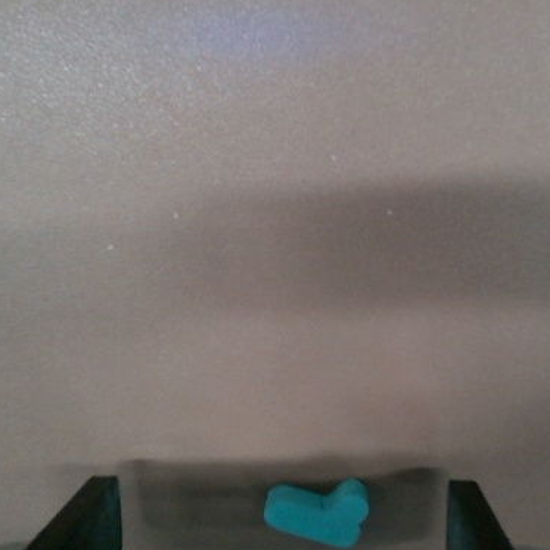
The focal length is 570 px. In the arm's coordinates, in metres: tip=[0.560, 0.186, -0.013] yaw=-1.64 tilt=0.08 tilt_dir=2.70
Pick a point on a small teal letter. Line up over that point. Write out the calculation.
Small teal letter: at (317, 510)
Where the gripper would land: (289, 494)
Error right in the image ≈ 0.010 m
Error up in the image ≈ 0.005 m, after correcting for the viewing angle (in raw pixels, the point is below the landing spot)
Image right, in the arm's axes = (cos(yaw), sin(yaw)) = (cos(-1.64), sin(-1.64)) = (-0.069, -0.998)
Image up, in the arm's axes = (-sin(yaw), cos(yaw)) = (0.998, -0.069)
Move = error right * image right + error up * image up = 0.010 * (-0.069, -0.998) + 0.005 * (0.998, -0.069) = (0.004, -0.010) m
Target = tip + move = (0.560, 0.186) + (0.004, -0.010) = (0.564, 0.176) m
Distance to move = sqrt(0.004^2 + (-0.010)^2) = 0.011 m
Lined up before moving (within 0.02 m)? 0.011 < 0.02, so yes
